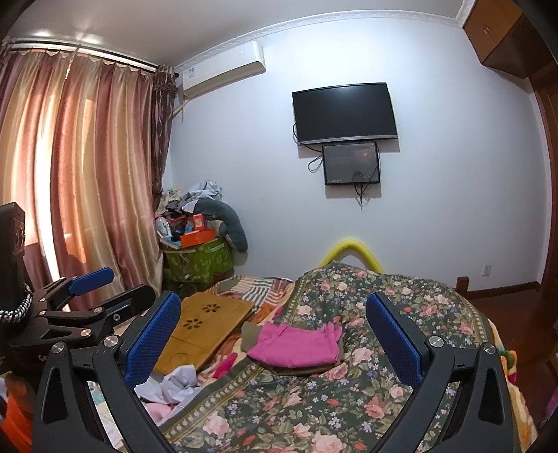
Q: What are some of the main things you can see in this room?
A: Bed, curtains, wall screens, air conditioner, folded pink cloth, pile of clothes
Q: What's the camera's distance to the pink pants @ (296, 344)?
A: From the lens, the pink pants @ (296, 344) are about 0.57 meters away.
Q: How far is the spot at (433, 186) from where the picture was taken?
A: The spot at (433, 186) appears at a camera distance of 1.34 meters.
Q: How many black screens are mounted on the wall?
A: There are two black screens on the wall.
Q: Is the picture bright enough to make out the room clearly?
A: Yes, bright and mostly clear
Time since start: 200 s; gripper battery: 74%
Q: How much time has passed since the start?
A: 200 seconds have passed since the start.
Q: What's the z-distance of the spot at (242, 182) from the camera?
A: The image puts the spot at (242, 182) at a depth of 1.87 meters.
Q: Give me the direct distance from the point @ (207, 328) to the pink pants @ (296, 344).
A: The pink pants @ (296, 344) lie at a distance from the point @ (207, 328) of about 0.38 meters.
